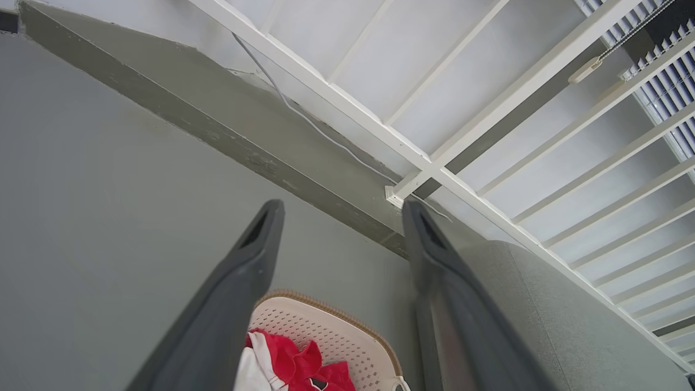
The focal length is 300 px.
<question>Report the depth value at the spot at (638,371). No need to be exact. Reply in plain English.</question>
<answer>545 millimeters or so.</answer>
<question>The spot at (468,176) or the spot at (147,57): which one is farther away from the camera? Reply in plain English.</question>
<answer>I think the spot at (468,176).</answer>
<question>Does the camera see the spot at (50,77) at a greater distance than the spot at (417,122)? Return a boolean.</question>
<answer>False</answer>
